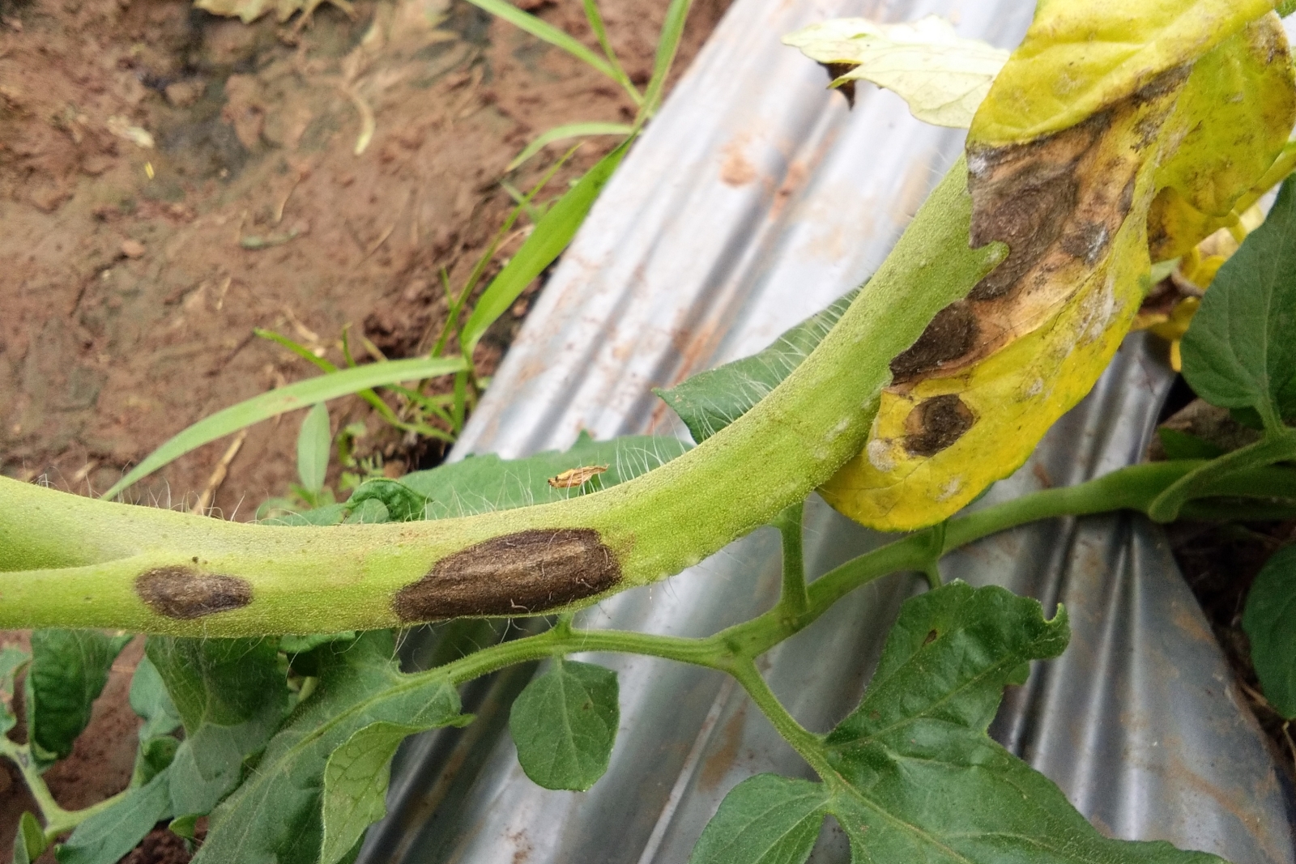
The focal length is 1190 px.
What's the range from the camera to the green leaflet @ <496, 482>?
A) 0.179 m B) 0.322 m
A)

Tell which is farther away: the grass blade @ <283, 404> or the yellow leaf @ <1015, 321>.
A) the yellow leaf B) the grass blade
B)

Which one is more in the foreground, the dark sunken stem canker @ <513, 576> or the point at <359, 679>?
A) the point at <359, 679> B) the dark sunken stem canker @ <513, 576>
B)

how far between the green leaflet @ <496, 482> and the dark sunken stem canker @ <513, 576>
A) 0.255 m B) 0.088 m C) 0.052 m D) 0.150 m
C)

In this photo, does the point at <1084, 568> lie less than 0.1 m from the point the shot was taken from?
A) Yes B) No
B)

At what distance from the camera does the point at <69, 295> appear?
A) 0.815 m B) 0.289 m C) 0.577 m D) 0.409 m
B)

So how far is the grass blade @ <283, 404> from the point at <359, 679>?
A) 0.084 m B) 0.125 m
A)

